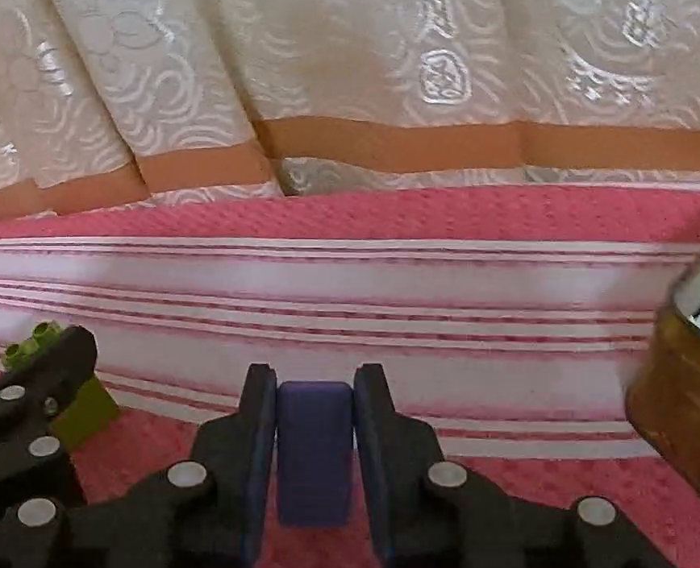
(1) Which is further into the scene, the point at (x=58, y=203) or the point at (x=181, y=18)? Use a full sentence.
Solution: Between the point at (x=58, y=203) and the point at (x=181, y=18), the more distant from the lens is the point at (x=58, y=203).
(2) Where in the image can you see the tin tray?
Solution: I don't see any tin tray in this image.
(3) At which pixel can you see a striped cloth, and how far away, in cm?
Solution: (x=386, y=277), 23.6 cm
